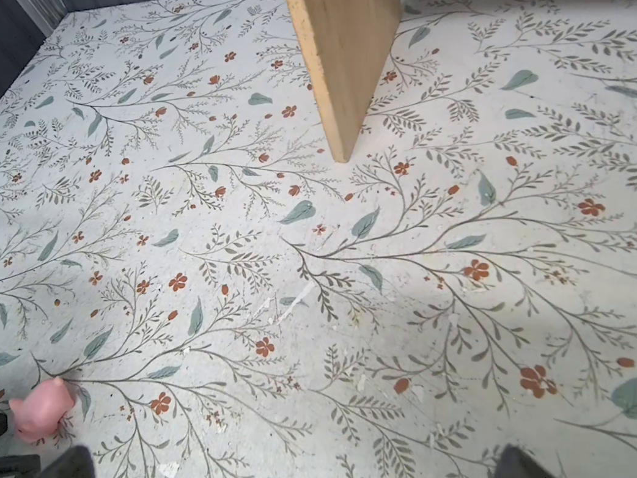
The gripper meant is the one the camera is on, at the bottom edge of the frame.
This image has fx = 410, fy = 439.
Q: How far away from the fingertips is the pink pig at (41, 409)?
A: It measures 29.9 centimeters.
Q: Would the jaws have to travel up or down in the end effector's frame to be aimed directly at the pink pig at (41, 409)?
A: Move down.
